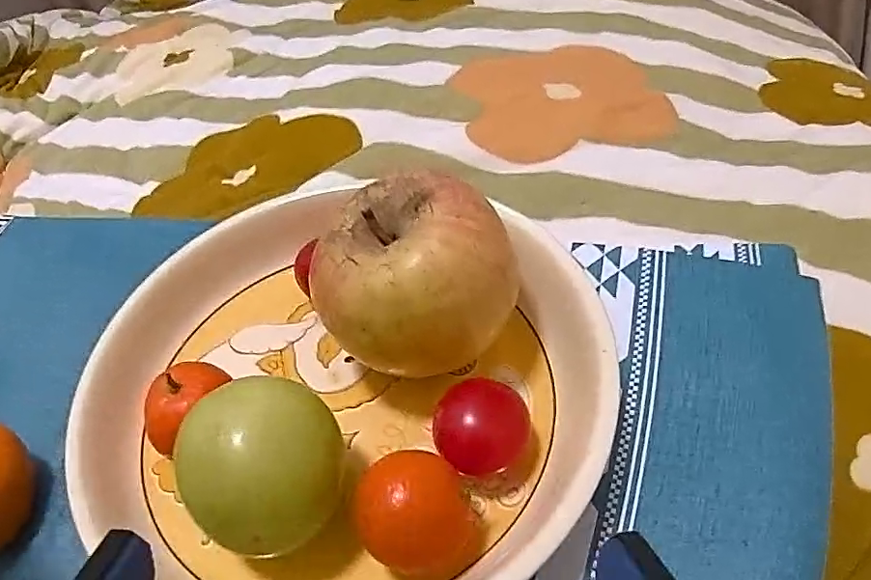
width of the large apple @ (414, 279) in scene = 6.5 cm
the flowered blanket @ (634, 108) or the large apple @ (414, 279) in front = the large apple
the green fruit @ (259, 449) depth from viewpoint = 16.0 cm
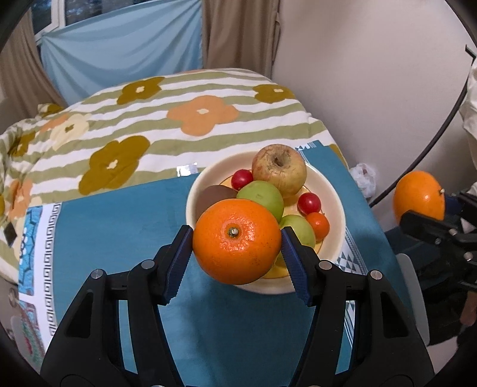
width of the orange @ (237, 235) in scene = 5.0 cm
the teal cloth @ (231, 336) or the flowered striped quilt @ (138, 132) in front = the teal cloth
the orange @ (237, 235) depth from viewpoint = 9.3 cm
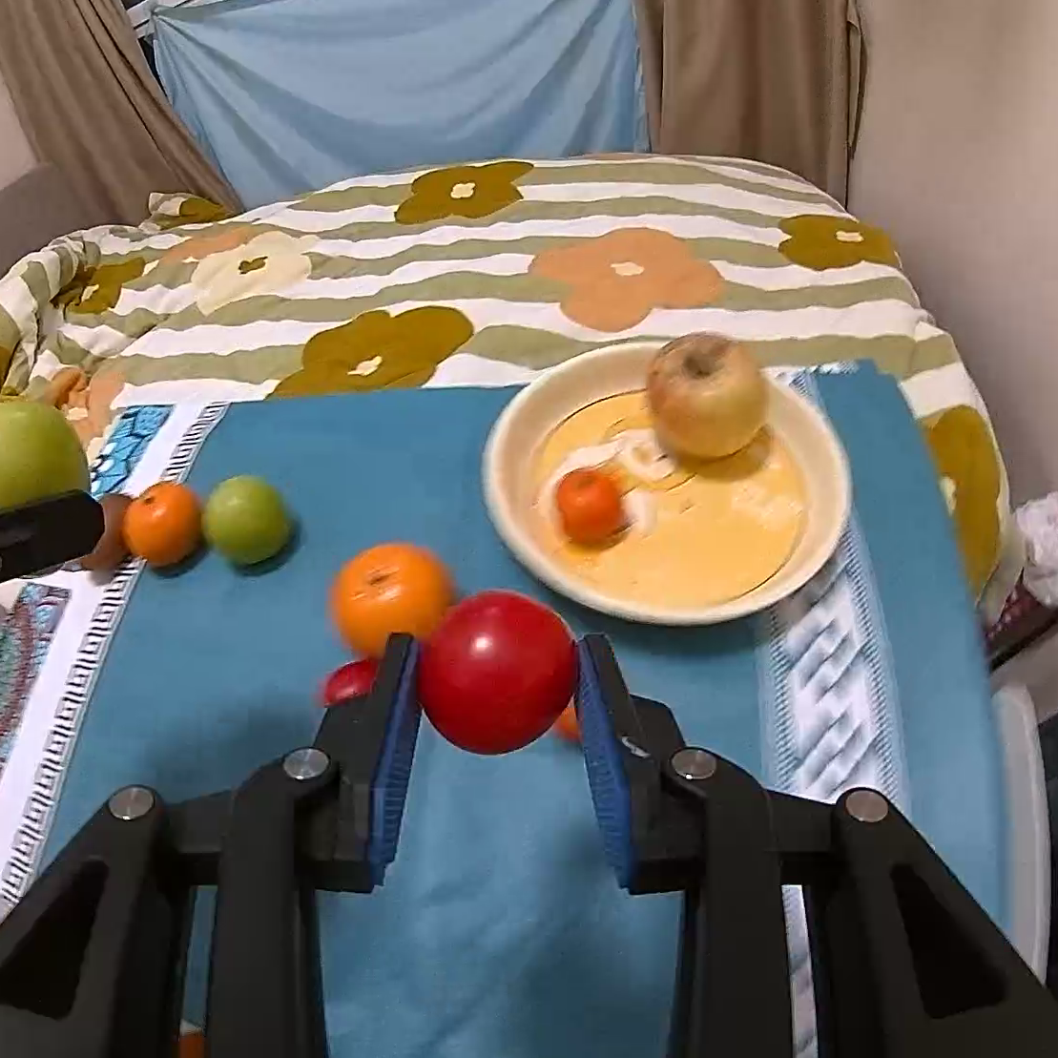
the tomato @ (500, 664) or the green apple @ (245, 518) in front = the tomato
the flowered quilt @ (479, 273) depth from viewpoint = 85.3 cm
